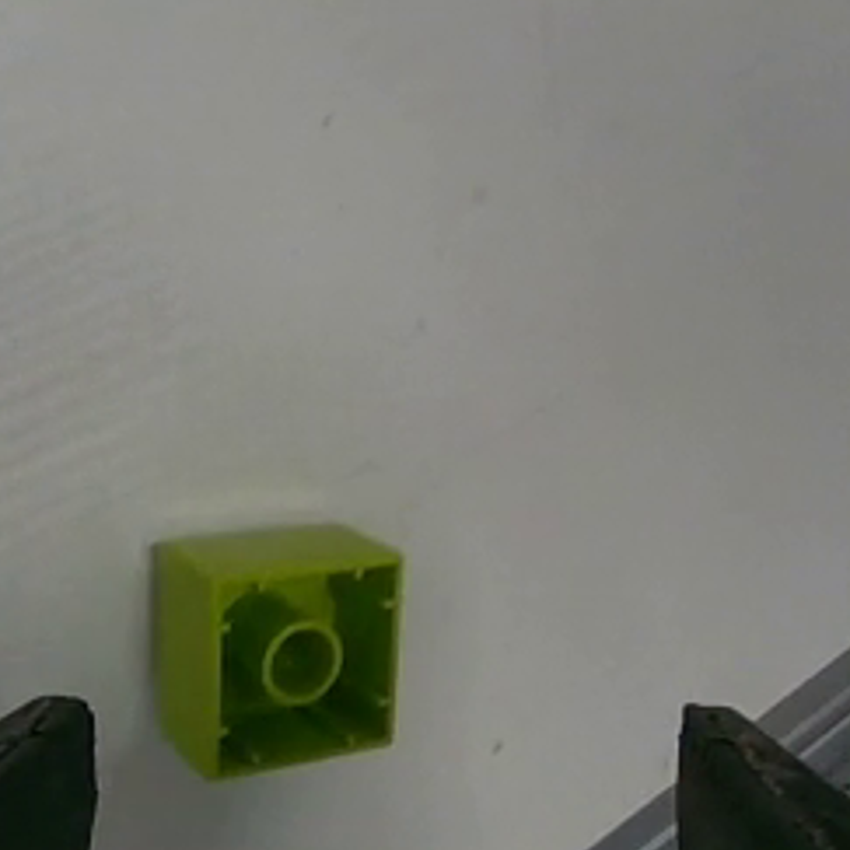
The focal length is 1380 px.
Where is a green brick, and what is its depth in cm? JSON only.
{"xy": [271, 620], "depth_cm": 20.1}
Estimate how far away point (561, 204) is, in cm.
23.1
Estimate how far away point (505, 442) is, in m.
0.239
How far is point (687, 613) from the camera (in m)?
0.277
